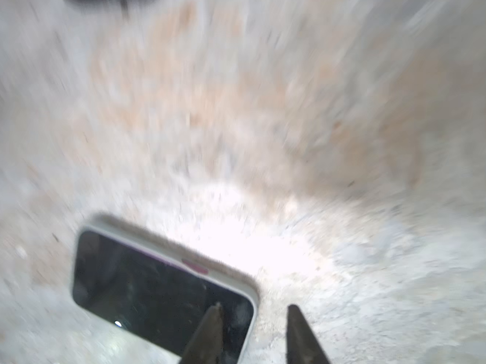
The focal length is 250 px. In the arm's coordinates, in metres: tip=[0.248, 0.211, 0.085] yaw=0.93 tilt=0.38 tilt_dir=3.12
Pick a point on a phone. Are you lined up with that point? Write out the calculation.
Phone: at (152, 292)
Where the gripper would land: (272, 240)
Error right in the image ≈ -0.088 m
Error up in the image ≈ -0.042 m
Image right, in the arm's axes = (cos(yaw), sin(yaw)) = (cos(0.93), sin(0.93)) = (0.598, 0.802)
Image up, in the arm's axes = (-sin(yaw), cos(yaw)) = (-0.802, 0.598)
Move = error right · image right + error up · image up = -0.088 · (0.598, 0.802) + (-0.042) · (-0.802, 0.598) = (-0.019, -0.096) m
New position = tip + move = (0.248, 0.211) + (-0.019, -0.096) = (0.229, 0.115) m
Length of the move = √((-0.019)² + (-0.096)²) = 0.098 m
Lined up (within 0.02 m)? 0.098 ≥ 0.02, so no
